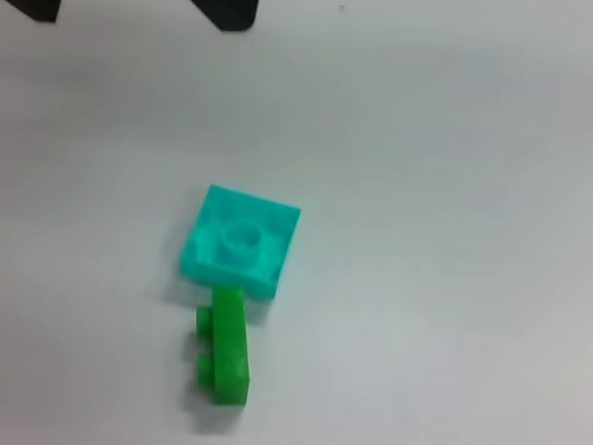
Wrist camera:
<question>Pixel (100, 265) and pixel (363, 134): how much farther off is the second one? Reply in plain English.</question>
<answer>by 5.3 cm</answer>
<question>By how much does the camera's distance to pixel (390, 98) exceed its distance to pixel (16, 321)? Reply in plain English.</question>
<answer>My estimate is 8.4 cm.</answer>
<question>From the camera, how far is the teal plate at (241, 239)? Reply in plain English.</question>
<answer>The depth is 26.0 cm.</answer>
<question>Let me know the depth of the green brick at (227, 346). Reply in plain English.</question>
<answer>I'd estimate 22.6 cm.</answer>
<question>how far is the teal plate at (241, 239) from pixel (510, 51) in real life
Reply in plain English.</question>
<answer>Estimated: 16.1 cm.</answer>
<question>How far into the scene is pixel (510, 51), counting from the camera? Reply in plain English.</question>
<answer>I'd estimate 35.0 cm.</answer>
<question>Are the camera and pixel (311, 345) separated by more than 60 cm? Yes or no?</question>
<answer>No</answer>
